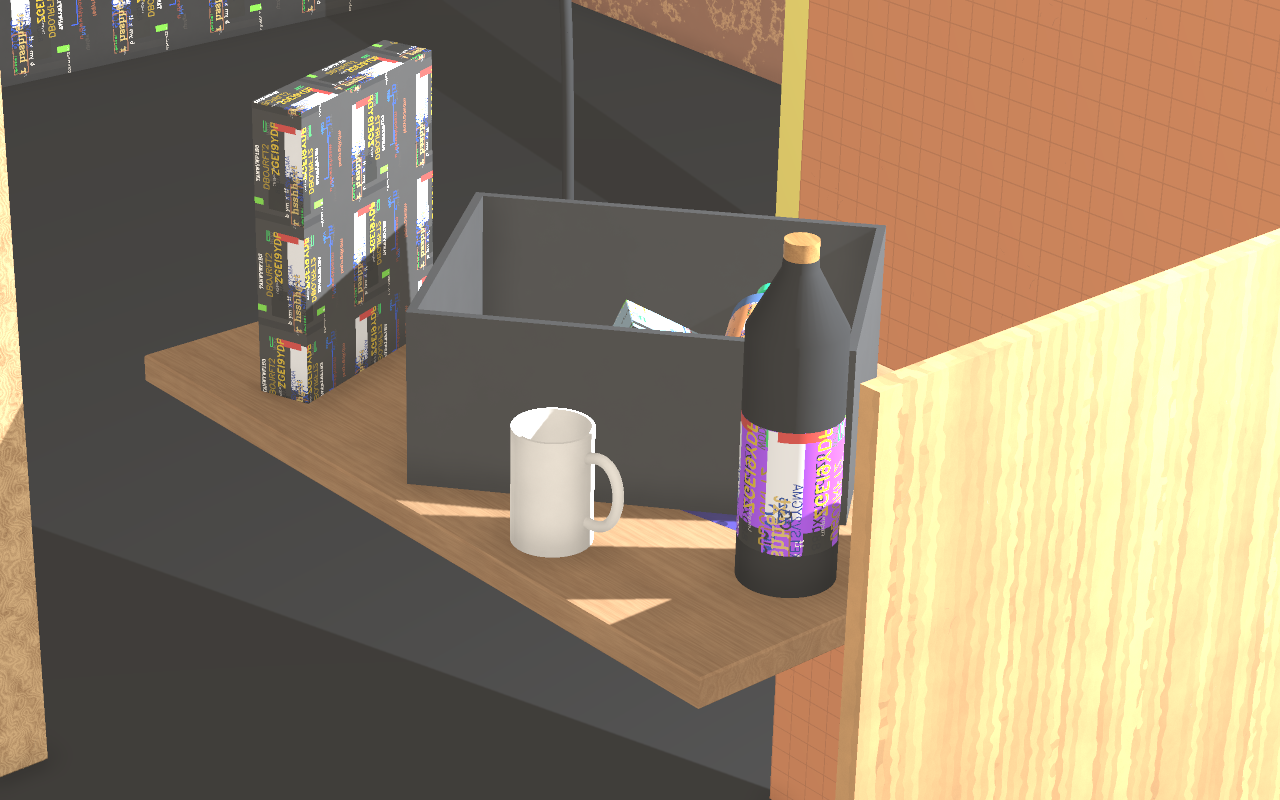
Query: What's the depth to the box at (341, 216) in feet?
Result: 9.4 ft
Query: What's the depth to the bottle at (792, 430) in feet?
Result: 8.2 ft
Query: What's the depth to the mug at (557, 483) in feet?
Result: 8.5 ft
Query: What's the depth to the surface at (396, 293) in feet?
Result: 9.8 ft
